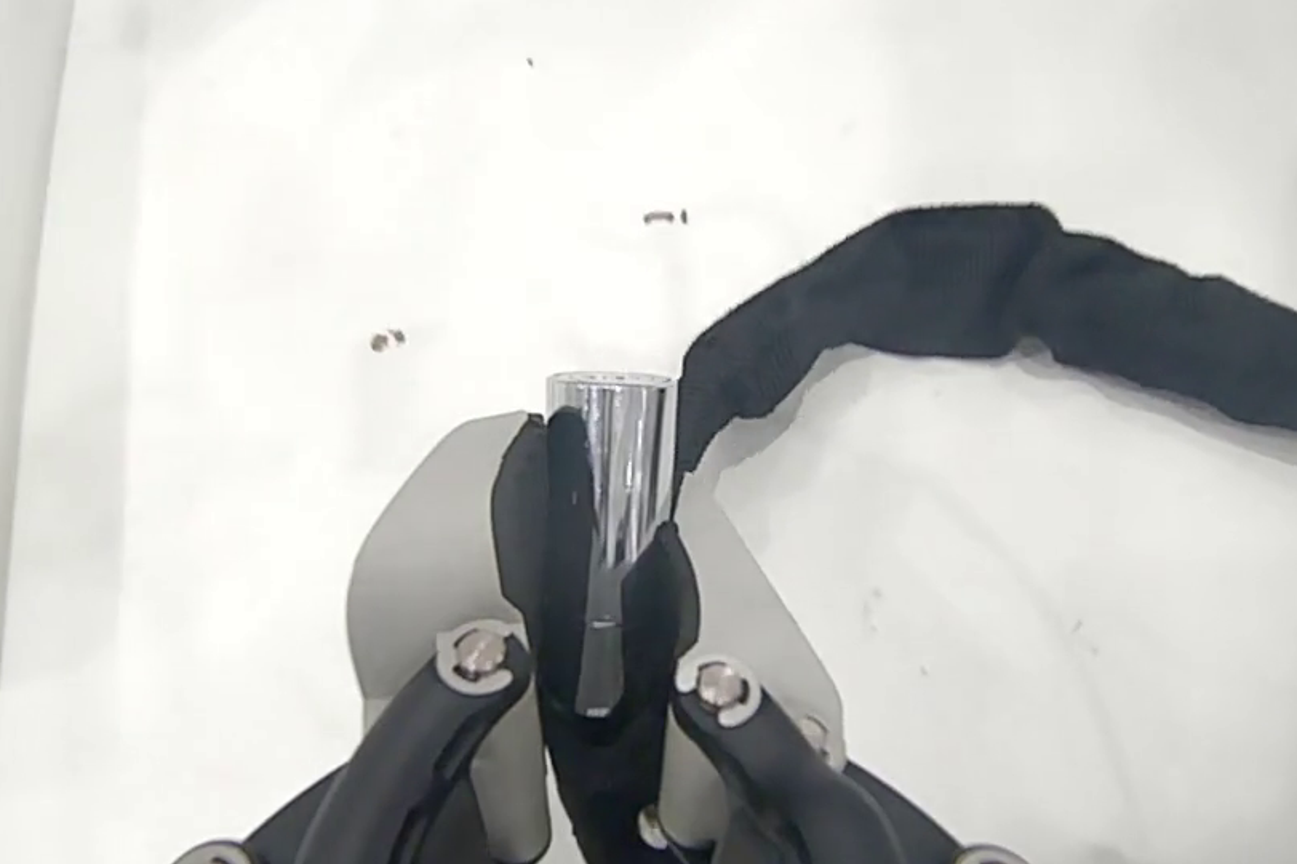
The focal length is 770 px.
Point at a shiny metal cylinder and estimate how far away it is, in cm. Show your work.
Location: (622, 410)
Opposite edges: (611, 373), (611, 708)
Span in the image = 708 - 373 = 335 px
True span ≈ 4.8 cm
Distance from the camera = focal length · true span / span in the image = 770 · 4.8 / 335 = 11.0 cm
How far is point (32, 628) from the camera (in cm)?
18.3
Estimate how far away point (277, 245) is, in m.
0.219
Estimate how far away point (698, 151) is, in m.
0.212
